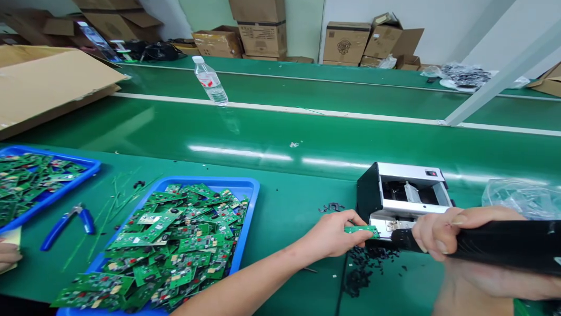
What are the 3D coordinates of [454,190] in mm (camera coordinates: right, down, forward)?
(538, 135, 433)

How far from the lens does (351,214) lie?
0.947 ft

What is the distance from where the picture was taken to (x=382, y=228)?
0.939 feet

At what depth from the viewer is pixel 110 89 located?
0.91 metres

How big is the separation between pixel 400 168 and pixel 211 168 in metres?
0.50

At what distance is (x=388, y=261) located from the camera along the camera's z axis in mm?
310

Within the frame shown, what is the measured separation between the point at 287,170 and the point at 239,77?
1.07 metres

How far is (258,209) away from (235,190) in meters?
0.09

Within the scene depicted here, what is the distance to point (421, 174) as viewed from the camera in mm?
281

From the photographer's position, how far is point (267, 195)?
0.45 m

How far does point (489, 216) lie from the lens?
104 millimetres

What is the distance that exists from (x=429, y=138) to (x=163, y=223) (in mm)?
1018

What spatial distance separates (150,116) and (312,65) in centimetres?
107.0

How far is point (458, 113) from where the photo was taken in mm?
559

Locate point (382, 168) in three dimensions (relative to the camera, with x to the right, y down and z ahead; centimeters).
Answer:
(20.4, 2.9, 30.2)

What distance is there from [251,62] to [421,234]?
1.51 metres

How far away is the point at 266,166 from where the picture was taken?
0.52 meters

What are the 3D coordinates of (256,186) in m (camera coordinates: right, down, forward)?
(-0.058, 0.095, 0.427)
